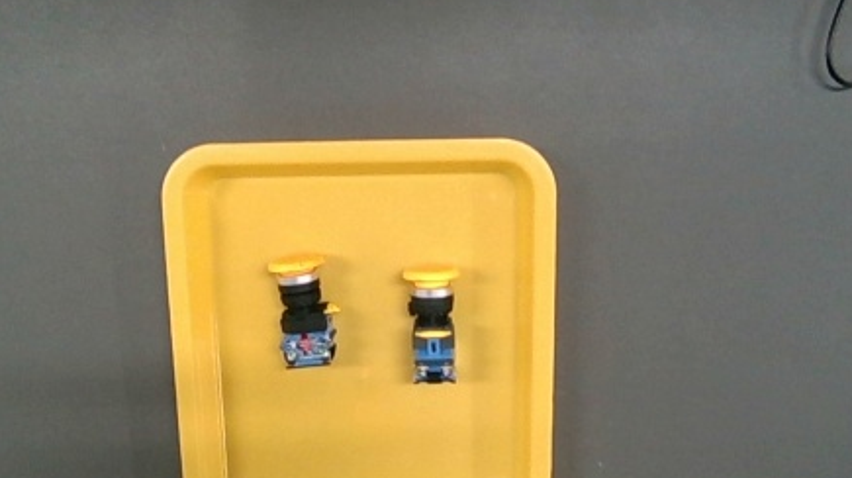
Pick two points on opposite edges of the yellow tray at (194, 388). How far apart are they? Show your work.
Real size ≈ 26.7 cm
Edges: (175, 371), (553, 371)
Apparent size = 553 - 175 = 378 px
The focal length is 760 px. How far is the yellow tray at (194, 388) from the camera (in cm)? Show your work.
Distance = focal length * real size / apparent size = 760 * 26.7 / 378 = 53.7 cm
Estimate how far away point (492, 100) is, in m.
0.516
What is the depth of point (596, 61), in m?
0.505
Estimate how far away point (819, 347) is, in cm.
52.8
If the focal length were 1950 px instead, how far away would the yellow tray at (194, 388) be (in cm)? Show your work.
Distance = focal length * real size / apparent size = 1950 * 26.7 / 378 = 137.7 cm
